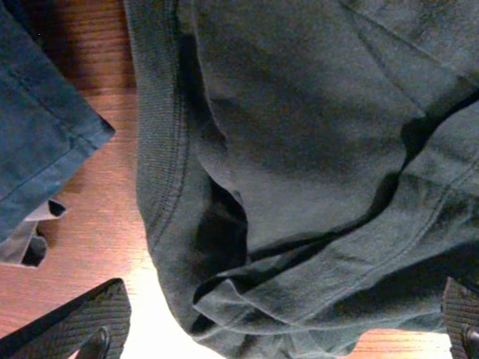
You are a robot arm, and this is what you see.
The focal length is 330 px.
### Robot, is the dark fabric at (372, 131) under 11 centimetres from your finger tips?
yes

### How far is the cloth at (38, 130) from the end effector fingertips? Measure in cm. No need to be exact. Spell it out.
twelve centimetres

